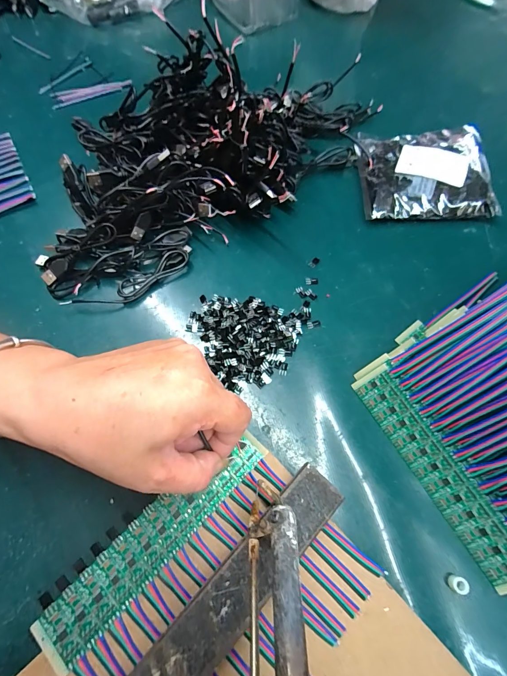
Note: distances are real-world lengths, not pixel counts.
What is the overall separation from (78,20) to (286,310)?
65.6 cm

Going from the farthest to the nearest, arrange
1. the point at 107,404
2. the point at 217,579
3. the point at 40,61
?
the point at 40,61, the point at 217,579, the point at 107,404

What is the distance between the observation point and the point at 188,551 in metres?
0.20

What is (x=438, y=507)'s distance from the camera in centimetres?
23.7

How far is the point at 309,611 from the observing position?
182 millimetres

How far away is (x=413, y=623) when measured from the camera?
0.595 ft

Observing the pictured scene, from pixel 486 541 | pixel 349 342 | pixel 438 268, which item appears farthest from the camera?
pixel 438 268

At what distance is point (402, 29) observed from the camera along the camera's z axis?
509 mm

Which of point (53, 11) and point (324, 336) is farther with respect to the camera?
point (53, 11)

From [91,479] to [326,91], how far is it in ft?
1.62

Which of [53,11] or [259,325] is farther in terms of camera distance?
[53,11]

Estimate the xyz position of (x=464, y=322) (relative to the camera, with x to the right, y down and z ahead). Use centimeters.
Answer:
(15.5, -1.1, 24.4)

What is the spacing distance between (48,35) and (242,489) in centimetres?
80.7

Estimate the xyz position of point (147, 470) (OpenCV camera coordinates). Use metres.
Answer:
(-0.054, 0.068, 0.161)

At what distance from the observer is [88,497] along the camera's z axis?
23.9 cm

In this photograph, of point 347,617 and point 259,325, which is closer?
point 347,617

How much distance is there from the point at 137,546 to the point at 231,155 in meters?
0.33

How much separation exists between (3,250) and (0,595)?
0.31 metres

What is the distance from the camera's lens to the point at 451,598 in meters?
0.21

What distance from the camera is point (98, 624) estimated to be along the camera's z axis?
17.7 cm

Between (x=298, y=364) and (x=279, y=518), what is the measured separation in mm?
144

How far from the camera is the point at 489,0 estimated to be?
537 millimetres

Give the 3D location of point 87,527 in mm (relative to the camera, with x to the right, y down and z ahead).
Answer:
(-122, 139, 228)
